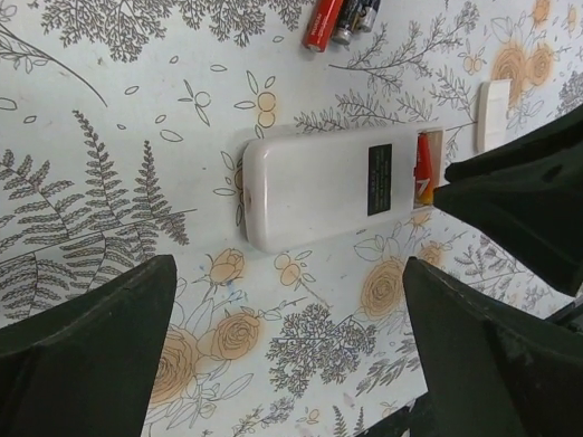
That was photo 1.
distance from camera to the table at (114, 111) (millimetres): 168
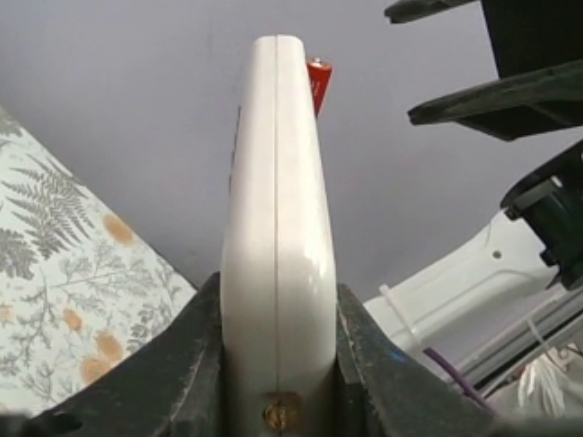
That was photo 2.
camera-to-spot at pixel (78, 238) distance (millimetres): 676
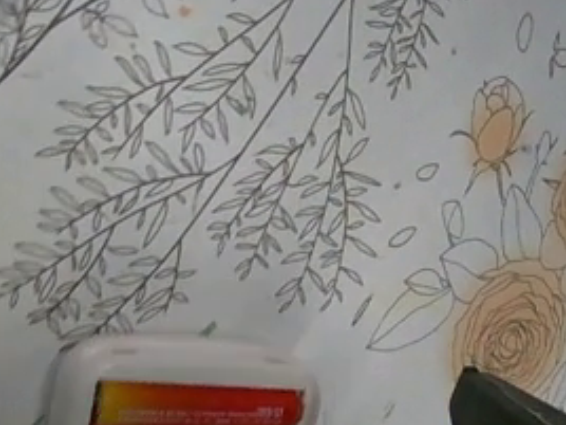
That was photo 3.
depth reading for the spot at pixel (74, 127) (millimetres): 150
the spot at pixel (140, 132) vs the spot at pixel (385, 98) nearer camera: spot at pixel (140, 132)
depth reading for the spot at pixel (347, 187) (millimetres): 181
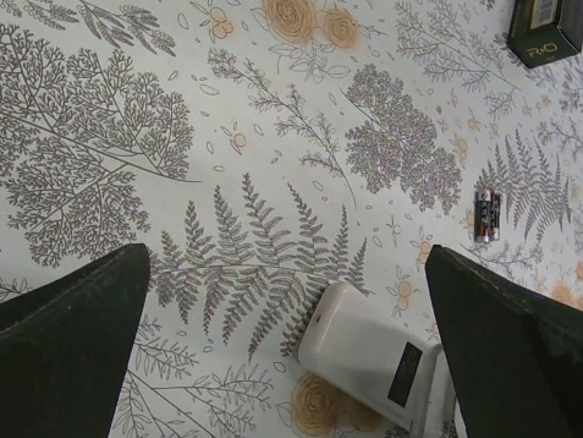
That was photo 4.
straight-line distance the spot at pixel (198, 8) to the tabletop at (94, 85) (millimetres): 75
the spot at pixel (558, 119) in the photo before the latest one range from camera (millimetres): 207
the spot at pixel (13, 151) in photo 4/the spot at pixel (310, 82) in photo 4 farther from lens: spot at pixel (310, 82) in photo 4
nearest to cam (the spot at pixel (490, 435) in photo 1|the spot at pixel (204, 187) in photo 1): spot at pixel (490, 435) in photo 1
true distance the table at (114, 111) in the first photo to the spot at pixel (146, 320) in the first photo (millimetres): 88
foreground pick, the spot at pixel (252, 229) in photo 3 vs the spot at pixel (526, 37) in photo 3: spot at pixel (252, 229) in photo 3
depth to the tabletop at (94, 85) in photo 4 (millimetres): 226
